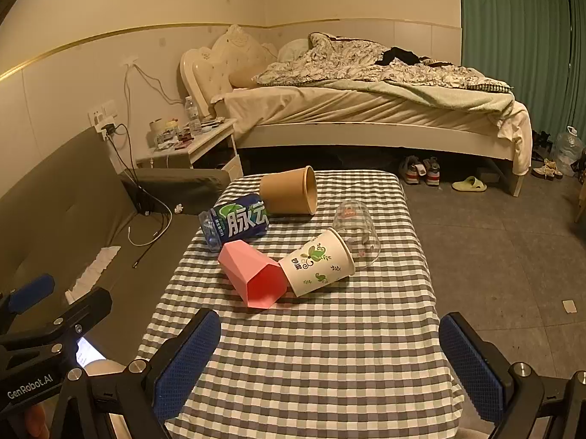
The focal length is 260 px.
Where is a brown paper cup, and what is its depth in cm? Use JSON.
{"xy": [288, 197], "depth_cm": 43.4}
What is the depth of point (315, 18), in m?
2.028
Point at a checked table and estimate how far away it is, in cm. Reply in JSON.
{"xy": [322, 375], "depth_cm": 25.4}
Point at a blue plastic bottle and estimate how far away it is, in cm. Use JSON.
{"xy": [235, 222], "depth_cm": 39.4}
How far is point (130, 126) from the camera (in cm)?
94.1
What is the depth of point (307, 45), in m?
1.599
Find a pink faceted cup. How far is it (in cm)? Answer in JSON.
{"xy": [254, 273], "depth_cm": 29.4}
